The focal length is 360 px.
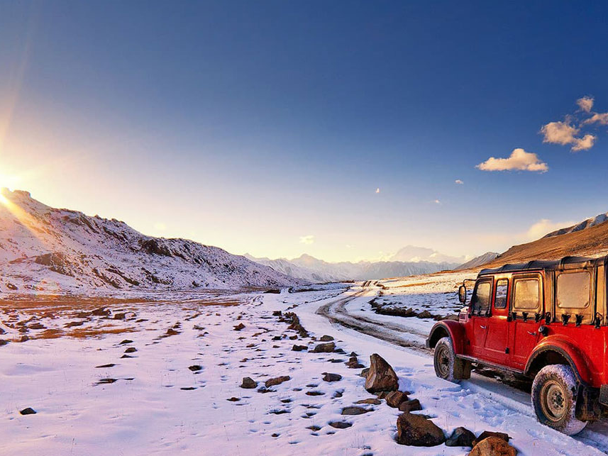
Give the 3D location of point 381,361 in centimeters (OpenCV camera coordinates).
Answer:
(181, 308, 784)

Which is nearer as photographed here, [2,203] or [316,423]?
[316,423]

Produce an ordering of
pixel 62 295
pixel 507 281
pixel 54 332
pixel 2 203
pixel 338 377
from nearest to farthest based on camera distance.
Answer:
pixel 507 281 < pixel 338 377 < pixel 54 332 < pixel 62 295 < pixel 2 203

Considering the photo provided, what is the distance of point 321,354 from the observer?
38.3 ft

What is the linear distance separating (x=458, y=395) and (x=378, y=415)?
2.18 metres

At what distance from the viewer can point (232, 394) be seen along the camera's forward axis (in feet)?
26.5

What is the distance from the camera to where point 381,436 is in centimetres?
522

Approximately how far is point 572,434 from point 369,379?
154 inches

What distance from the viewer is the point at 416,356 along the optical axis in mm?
11252

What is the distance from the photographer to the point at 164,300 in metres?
44.8

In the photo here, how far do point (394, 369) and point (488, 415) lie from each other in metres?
3.62

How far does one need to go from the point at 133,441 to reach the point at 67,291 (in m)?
52.7

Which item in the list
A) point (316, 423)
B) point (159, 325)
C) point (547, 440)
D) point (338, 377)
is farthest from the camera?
point (159, 325)

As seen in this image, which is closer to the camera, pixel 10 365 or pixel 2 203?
pixel 10 365

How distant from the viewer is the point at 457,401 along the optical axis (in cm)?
667

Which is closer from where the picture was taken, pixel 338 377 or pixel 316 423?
pixel 316 423

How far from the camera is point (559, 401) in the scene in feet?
17.1

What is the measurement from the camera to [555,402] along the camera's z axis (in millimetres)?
5277

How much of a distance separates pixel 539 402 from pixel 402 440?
8.63 ft

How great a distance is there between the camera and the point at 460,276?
58.6m

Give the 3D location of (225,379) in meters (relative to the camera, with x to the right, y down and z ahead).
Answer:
(-1.95, 3.97, 9.39)

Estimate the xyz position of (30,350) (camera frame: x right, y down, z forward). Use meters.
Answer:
(-8.13, 3.81, 11.84)

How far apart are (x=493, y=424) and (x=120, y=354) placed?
1138 cm
